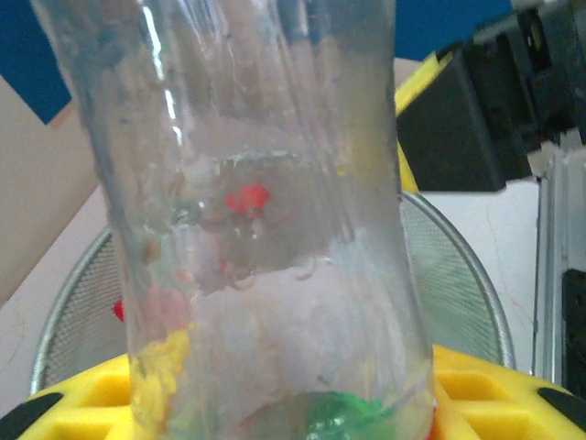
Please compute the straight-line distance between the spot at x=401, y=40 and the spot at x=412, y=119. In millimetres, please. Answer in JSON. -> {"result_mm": 456}
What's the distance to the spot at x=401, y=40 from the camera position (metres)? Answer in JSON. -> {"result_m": 0.534}
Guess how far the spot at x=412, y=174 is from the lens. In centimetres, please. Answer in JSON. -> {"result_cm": 16.4}
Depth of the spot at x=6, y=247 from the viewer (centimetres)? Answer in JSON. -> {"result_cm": 52.3}
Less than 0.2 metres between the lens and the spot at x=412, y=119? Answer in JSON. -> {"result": true}
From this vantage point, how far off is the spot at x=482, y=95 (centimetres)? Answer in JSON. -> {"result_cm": 14.4}
